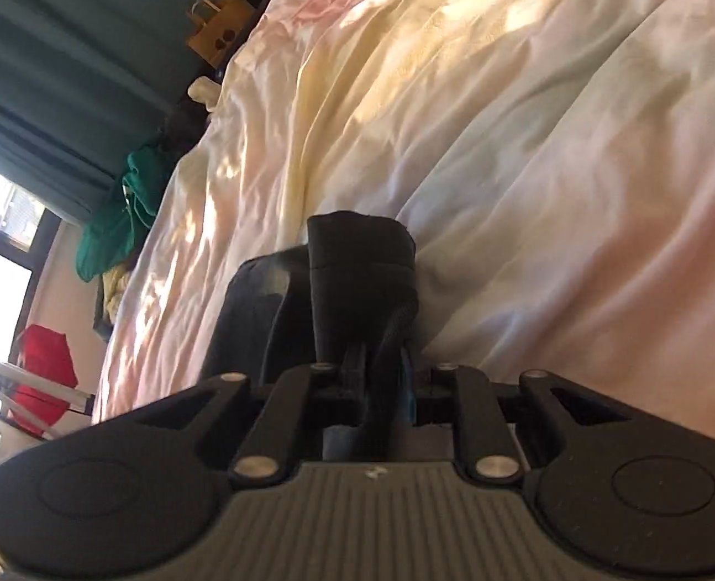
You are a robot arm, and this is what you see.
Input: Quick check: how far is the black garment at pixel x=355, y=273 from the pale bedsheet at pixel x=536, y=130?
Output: approx. 5.1 inches
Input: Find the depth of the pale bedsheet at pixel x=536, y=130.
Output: approx. 7.2 inches
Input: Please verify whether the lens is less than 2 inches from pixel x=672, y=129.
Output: no
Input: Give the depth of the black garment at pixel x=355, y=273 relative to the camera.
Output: approx. 5.2 inches
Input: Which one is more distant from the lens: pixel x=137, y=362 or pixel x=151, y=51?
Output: pixel x=151, y=51
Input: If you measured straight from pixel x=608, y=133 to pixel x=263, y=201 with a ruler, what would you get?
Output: approx. 12.5 inches
